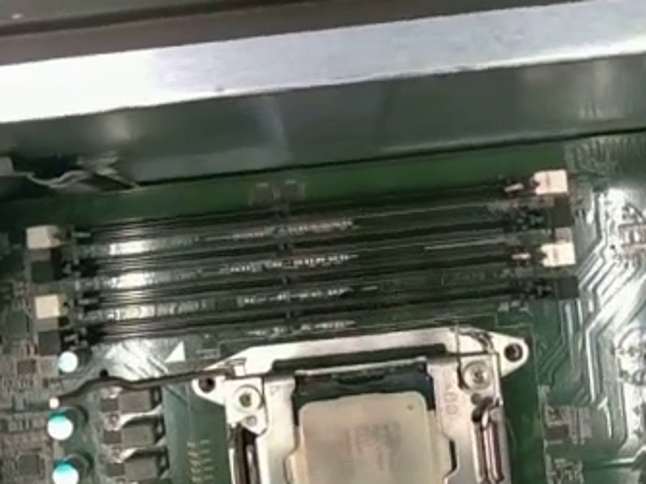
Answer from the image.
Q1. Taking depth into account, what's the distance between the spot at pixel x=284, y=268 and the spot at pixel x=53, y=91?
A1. 15.0 centimetres

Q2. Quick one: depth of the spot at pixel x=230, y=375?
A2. 23.3 centimetres

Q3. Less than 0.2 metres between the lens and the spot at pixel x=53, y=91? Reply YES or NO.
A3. YES

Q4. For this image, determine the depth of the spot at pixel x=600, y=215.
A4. 23.5 centimetres

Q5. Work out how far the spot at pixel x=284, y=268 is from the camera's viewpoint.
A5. 23.4 centimetres

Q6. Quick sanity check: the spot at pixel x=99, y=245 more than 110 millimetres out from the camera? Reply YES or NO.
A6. YES

